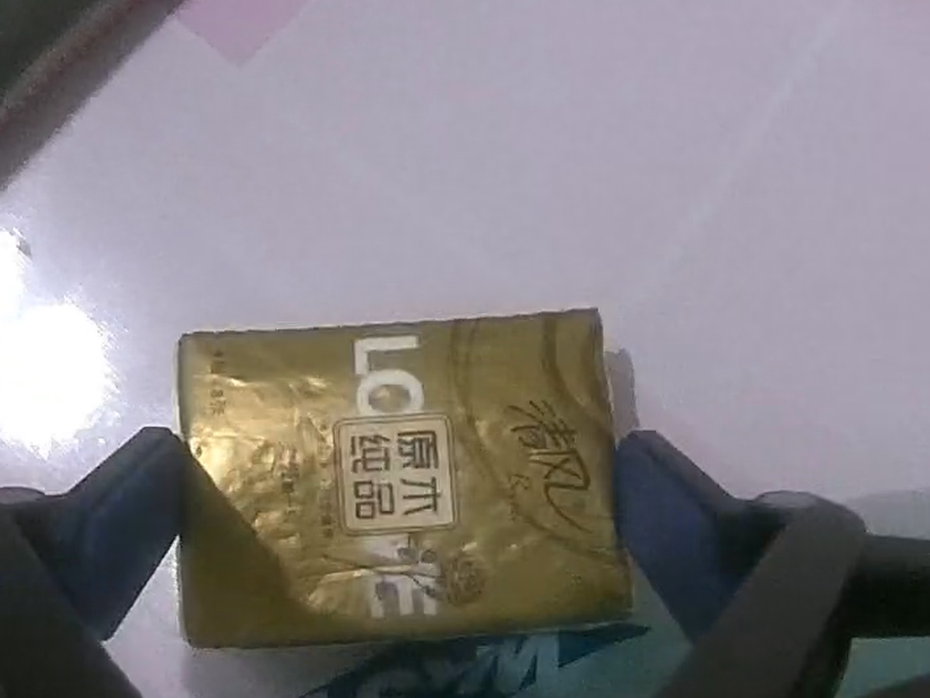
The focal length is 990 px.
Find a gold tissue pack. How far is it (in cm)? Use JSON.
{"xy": [393, 482], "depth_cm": 13.9}
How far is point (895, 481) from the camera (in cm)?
18.0
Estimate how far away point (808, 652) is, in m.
0.065
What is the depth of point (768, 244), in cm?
20.3
